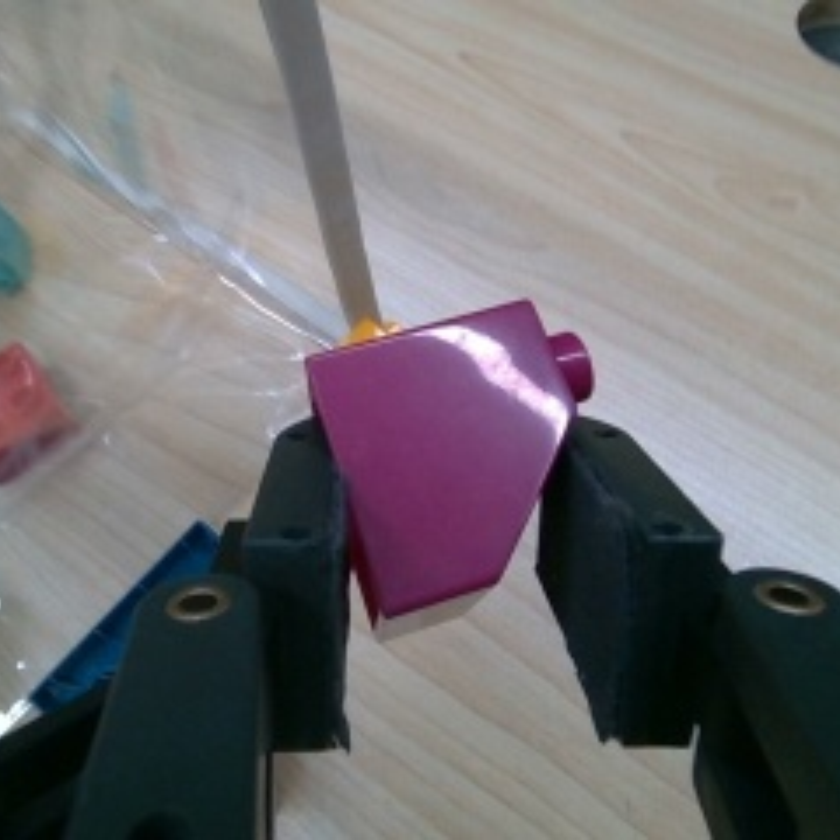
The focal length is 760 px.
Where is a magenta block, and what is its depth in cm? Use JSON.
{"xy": [446, 400], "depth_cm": 9.5}
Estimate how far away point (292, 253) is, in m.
0.270
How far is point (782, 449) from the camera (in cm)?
22.4
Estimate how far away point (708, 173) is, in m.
0.271
